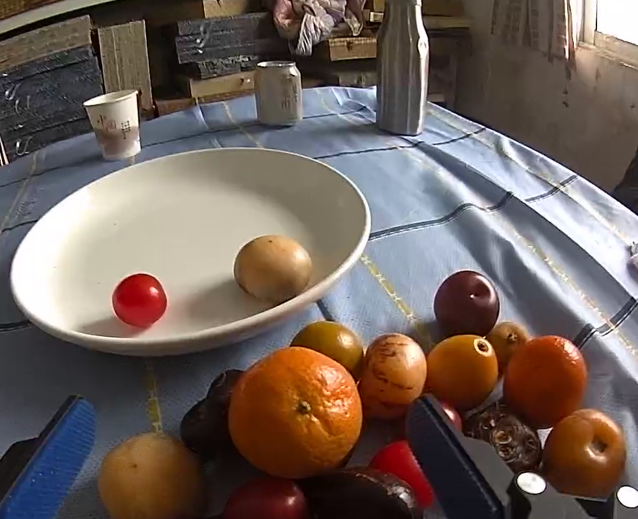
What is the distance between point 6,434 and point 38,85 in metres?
1.304

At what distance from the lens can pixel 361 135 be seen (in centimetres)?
52.2

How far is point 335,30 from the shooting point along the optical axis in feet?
4.202

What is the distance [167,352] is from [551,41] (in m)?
1.565

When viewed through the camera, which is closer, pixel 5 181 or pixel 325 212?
pixel 325 212

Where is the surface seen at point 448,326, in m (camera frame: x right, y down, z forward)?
(0.074, 0.036, 0.217)

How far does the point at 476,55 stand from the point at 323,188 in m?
1.641

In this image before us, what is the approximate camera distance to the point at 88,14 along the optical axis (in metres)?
0.976

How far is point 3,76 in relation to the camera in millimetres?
902

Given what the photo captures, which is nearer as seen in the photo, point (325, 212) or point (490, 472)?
point (490, 472)

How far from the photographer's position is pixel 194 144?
1.636 ft

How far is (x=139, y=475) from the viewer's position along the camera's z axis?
121mm

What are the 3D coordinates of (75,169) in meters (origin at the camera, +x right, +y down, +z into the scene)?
(-0.316, -0.127, 0.449)

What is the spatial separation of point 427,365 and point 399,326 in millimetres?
55

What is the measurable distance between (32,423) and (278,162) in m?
0.287

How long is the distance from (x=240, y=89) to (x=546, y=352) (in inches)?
53.86

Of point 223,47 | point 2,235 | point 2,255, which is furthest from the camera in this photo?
point 223,47

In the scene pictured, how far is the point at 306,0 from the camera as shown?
1.250 m

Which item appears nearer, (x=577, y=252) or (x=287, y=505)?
(x=287, y=505)

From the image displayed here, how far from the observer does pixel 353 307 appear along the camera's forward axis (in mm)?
247

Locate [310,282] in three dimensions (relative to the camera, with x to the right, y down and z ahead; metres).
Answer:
(-0.005, 0.014, 0.240)

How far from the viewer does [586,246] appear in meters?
0.318

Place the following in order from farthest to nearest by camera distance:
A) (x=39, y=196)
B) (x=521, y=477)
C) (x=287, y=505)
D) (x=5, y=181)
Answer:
1. (x=5, y=181)
2. (x=39, y=196)
3. (x=287, y=505)
4. (x=521, y=477)
